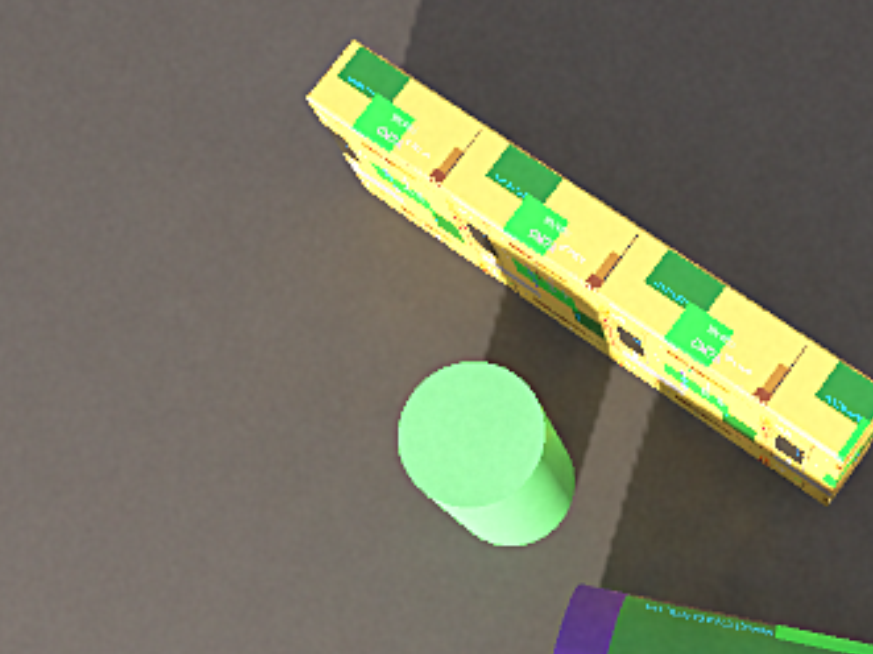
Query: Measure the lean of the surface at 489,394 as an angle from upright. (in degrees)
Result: 90°
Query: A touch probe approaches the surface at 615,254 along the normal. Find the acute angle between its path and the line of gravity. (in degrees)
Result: 0°
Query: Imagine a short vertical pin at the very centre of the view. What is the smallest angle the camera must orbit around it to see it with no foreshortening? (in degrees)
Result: 71°
